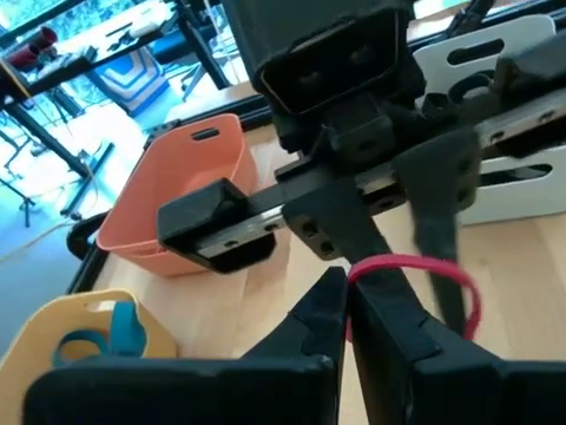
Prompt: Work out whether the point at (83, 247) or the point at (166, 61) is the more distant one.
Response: The point at (166, 61).

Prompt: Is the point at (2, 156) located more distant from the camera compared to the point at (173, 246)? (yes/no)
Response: Yes.

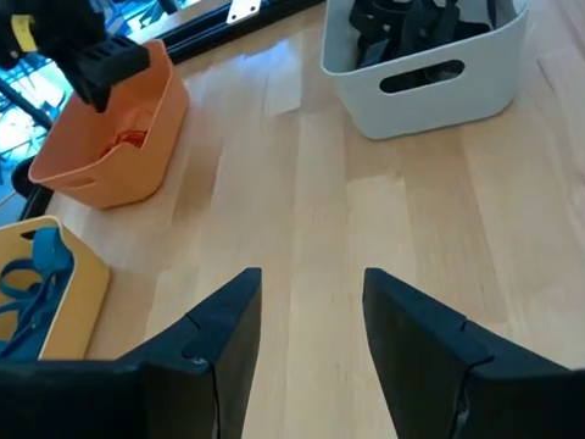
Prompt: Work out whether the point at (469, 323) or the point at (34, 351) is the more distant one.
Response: The point at (34, 351).

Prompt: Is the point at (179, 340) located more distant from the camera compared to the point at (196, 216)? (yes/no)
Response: No.

